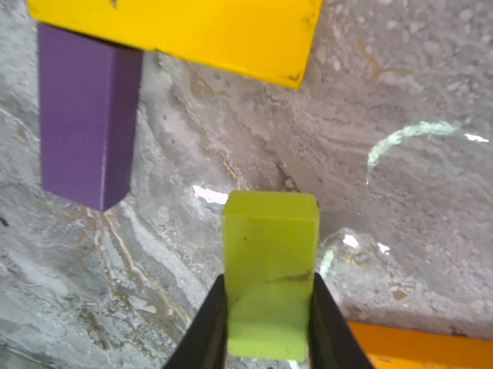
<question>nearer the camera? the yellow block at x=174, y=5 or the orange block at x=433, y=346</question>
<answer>The yellow block</answer>
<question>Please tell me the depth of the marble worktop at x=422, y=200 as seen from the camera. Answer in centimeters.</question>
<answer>Around 9.1 centimeters</answer>
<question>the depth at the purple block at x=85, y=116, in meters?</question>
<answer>Around 0.084 meters</answer>
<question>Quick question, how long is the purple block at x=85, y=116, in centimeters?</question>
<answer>Around 6.0 centimeters</answer>
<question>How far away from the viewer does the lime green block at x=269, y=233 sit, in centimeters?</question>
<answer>Around 7.3 centimeters</answer>
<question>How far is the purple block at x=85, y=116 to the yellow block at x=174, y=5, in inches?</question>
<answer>Around 1.9 inches</answer>
